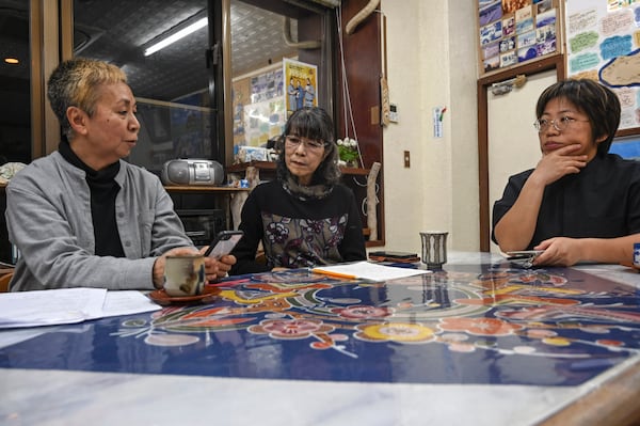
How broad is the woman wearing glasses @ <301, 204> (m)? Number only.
0.39
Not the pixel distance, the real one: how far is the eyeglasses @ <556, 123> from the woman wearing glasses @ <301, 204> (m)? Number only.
0.87
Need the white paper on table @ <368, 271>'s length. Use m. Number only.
0.31
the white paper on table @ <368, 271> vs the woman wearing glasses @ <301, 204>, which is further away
woman wearing glasses
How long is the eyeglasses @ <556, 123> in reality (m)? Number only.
0.17
